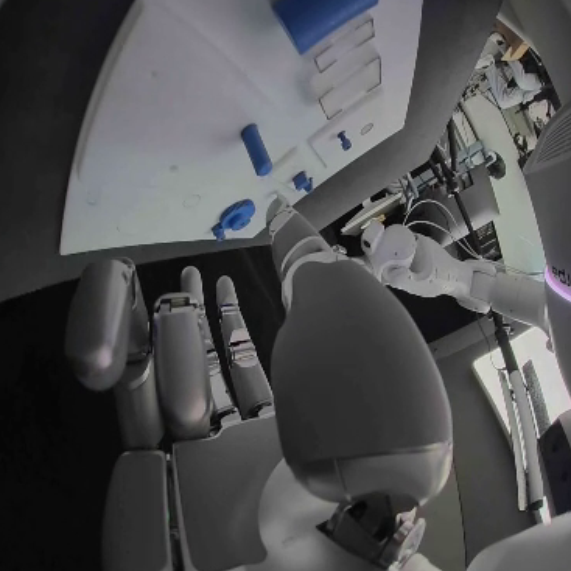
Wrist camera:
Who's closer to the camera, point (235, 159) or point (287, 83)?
point (287, 83)
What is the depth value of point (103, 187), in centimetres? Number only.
12.5
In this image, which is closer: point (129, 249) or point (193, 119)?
point (193, 119)
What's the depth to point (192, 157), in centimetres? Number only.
17.0
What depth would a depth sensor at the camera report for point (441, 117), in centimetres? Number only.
33.6
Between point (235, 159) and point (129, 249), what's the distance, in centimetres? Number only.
17.1
